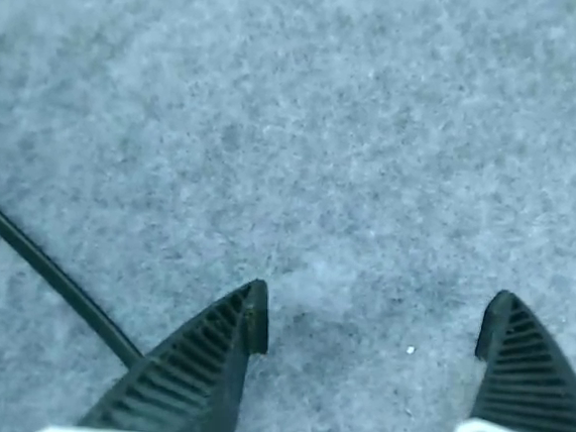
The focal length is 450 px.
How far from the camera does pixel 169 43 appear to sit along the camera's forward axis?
0.131 metres

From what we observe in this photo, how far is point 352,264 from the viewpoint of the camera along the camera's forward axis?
129 mm

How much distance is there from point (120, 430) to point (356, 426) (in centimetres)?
7.5

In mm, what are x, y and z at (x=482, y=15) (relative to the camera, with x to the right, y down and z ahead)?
(54, -55, 123)

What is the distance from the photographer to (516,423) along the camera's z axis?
0.254 ft

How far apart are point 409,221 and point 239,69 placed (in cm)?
6.5

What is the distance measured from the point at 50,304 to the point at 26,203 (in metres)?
0.030

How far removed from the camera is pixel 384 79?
0.126m

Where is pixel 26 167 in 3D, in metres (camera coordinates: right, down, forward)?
(-0.076, -0.014, 0.137)

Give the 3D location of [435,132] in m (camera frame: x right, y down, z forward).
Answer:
(0.041, -0.023, 0.126)

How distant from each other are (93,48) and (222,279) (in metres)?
0.076

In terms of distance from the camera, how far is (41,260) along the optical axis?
13.4 cm

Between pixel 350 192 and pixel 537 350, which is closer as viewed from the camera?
pixel 537 350

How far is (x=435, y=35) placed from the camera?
0.409 ft

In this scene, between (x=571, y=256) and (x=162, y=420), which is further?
(x=571, y=256)

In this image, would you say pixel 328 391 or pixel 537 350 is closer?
pixel 537 350

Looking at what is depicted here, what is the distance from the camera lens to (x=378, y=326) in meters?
0.129

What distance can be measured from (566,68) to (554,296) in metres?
0.063

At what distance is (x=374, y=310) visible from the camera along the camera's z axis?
0.129m

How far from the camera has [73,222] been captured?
0.446ft

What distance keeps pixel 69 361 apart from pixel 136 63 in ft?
0.294
